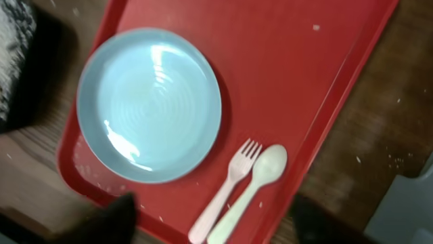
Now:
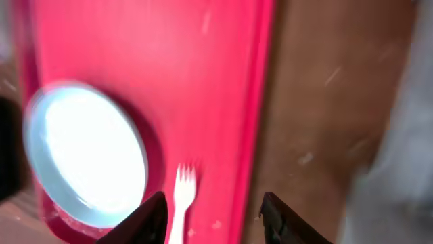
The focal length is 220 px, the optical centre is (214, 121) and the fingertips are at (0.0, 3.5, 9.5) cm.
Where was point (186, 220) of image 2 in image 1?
[235, 193]
